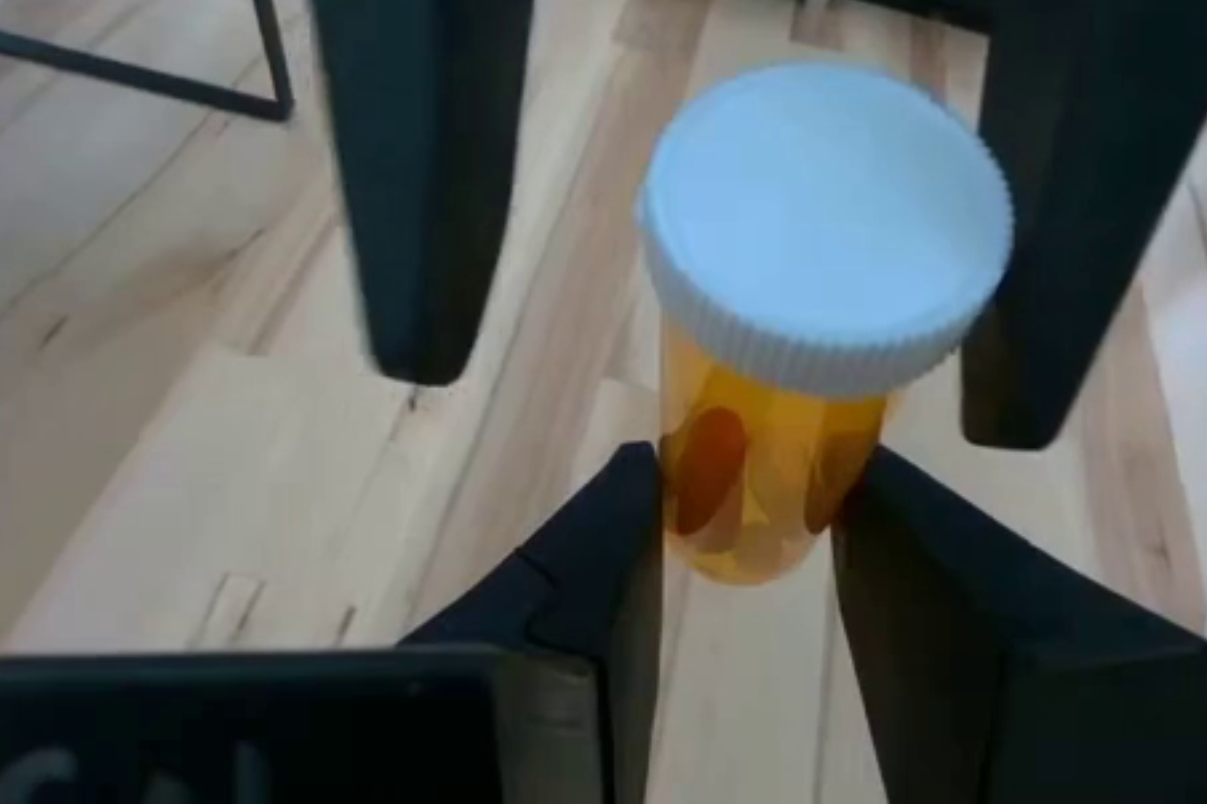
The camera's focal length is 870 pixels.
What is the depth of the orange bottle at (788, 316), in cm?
5.9
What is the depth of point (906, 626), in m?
0.077
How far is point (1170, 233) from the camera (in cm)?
41.3
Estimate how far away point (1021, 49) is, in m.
0.073
